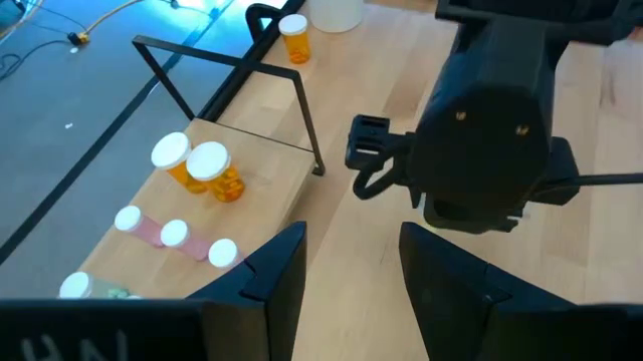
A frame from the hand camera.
If a curtain were drawn across the photo starting from the right edge, would the white cap at <208, 160> be hidden before the centre is?
=> No
To group a napkin with the pink bottle at <133, 222>, which side of the photo, left or right, should it be placed on?
=> Left
If you convert top-origin pixel y to y-up coordinates using y' = height - y, which has the larger y', the pink bottle at <133, 222> or the white cap at <208, 160>?
=> The white cap
